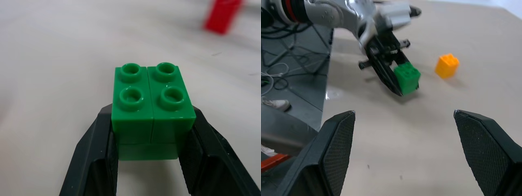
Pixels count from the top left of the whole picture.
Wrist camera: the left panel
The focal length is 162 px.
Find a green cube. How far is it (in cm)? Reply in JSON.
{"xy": [152, 105], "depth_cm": 6.9}
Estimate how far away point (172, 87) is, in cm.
7.1
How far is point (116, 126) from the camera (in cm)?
6.7
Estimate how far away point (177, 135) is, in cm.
7.1
